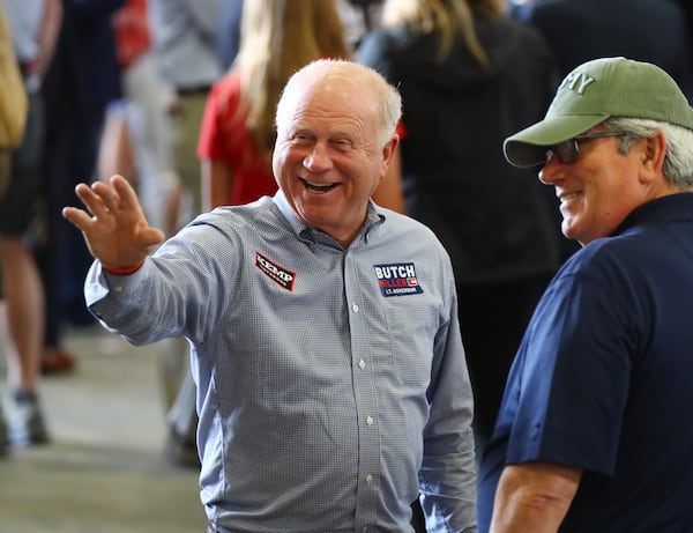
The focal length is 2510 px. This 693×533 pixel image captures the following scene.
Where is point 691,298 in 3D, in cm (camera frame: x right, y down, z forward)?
(57, 5, 416)

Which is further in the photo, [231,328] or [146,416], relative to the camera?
[146,416]

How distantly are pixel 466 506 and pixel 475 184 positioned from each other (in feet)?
8.77

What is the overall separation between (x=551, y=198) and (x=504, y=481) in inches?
165

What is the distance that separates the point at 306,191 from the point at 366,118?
0.17m

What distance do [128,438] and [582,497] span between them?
595 centimetres

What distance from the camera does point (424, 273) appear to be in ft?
15.1

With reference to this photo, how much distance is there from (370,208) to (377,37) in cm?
262

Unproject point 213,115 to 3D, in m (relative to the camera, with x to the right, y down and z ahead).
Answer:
(-0.39, -0.44, 7.23)

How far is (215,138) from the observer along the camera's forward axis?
723 cm

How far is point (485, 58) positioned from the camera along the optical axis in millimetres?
7266

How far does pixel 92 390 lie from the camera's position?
11609 millimetres

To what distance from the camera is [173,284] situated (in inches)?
156

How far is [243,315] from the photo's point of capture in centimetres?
422

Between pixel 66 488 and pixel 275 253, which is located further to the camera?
pixel 66 488

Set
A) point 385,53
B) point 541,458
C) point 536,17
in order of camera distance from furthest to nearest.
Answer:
point 536,17 → point 385,53 → point 541,458

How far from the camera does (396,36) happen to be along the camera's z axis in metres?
7.16

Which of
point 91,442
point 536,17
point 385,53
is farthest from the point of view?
point 91,442

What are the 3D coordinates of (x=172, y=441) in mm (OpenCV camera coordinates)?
(-654, 656, 9430)

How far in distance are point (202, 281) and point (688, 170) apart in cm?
93

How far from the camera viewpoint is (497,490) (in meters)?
4.29

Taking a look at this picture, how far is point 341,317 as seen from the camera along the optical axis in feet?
14.3

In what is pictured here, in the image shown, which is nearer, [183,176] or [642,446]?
[642,446]
